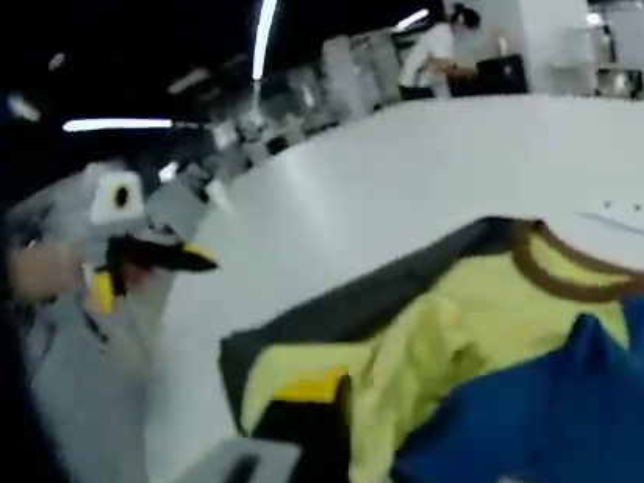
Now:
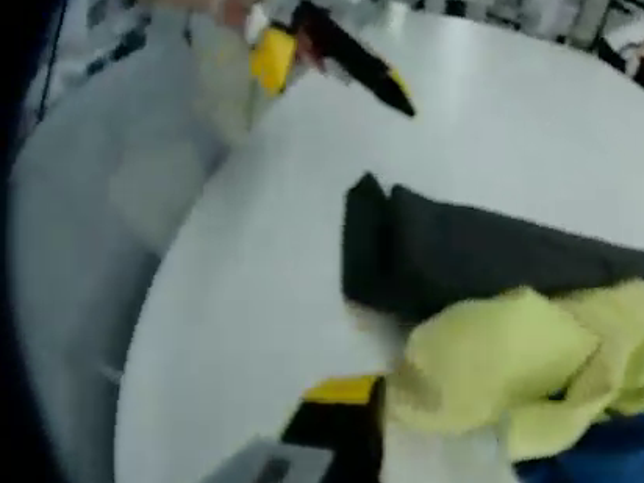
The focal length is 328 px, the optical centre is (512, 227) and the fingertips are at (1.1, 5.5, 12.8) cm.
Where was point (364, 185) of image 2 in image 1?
[225, 348]
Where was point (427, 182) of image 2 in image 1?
[281, 302]
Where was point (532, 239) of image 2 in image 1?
[333, 301]
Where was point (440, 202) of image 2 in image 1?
[267, 323]
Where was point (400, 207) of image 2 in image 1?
[237, 351]
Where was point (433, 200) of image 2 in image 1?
[260, 325]
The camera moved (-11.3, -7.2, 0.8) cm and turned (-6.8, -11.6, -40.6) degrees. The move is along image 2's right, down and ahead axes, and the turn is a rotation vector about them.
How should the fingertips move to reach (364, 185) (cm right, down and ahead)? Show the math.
In image 1: (225, 348)
Lens distortion: too large to triangulate
Depth by eye ≈ 27.2 cm
Right of the camera ≈ -13.2 cm
Down from the camera ≈ -3.8 cm
From the fingertips = (right, down, depth) - fingertips = (-13.2, -3.8, 27.2) - (1.1, 5.5, 12.8) = (-14.3, -9.3, 14.4) cm
Would the fingertips close on that exact spot? no
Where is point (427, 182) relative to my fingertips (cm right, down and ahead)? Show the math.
In image 1: (281, 302)
Lens distortion: too large to triangulate
Depth by eye ≈ 31.9 cm
Right of the camera ≈ -8.5 cm
Down from the camera ≈ -4.6 cm
From the fingertips = (right, down, depth) - fingertips = (-8.5, -4.6, 31.9) - (1.1, 5.5, 12.8) = (-9.6, -10.1, 19.1) cm
Would the fingertips close on that exact spot? no
